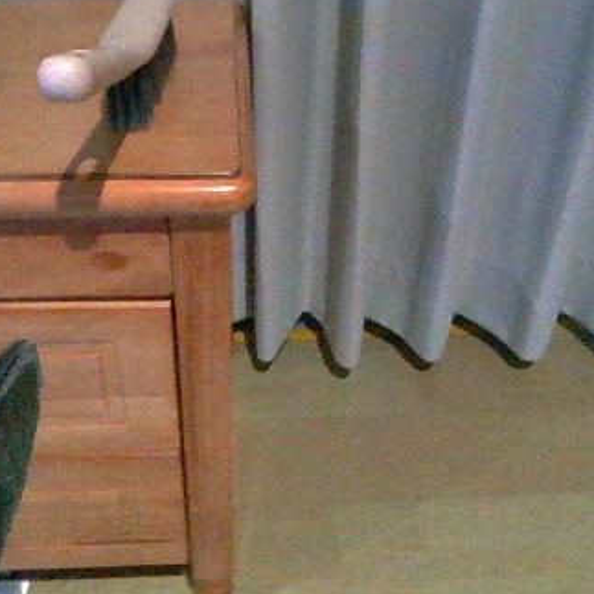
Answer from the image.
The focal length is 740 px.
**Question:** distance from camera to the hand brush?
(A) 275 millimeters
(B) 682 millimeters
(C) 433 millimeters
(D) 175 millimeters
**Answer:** C

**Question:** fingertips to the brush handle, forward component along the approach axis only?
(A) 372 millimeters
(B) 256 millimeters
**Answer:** B

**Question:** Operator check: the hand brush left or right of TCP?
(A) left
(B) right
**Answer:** A

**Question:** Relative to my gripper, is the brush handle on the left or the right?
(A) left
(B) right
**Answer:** A

